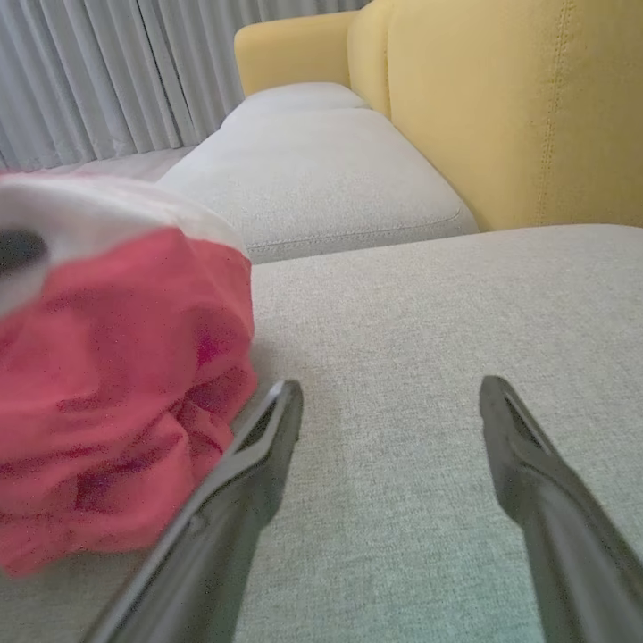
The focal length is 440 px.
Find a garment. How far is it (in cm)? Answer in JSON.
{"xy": [29, 412], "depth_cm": 12.9}
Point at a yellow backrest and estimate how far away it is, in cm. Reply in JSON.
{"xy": [576, 104], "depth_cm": 48.7}
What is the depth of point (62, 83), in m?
2.886
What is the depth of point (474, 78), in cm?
64.8
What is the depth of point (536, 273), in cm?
33.8
